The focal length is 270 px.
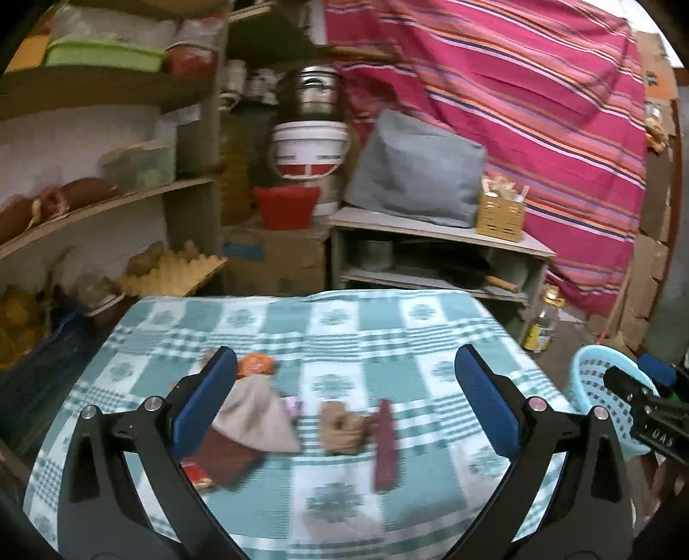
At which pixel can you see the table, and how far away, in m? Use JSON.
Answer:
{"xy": [388, 328], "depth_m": 0.430}

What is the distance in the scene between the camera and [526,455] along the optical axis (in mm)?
43

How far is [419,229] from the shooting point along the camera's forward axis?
0.779m

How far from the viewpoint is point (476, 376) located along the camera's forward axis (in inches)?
3.31

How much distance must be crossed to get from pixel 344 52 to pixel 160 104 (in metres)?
0.821

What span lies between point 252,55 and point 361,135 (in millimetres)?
643

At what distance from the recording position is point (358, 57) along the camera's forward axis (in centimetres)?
91.6

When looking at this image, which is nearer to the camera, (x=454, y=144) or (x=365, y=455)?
(x=365, y=455)

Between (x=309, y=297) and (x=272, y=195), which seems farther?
(x=272, y=195)

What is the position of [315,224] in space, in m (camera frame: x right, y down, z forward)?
(-0.097, -0.167, 0.886)

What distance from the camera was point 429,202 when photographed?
833 mm

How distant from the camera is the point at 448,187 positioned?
784 mm

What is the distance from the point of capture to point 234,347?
0.364m

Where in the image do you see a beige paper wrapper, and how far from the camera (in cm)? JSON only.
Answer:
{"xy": [259, 420], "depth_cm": 21.0}

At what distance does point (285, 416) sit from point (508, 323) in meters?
1.008

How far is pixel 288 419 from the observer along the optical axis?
9.12 inches

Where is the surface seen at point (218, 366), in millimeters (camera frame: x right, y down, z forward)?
(-47, 34, 86)

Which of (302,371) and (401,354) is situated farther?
(401,354)

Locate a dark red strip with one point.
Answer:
[384,444]

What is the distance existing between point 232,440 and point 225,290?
0.734 meters
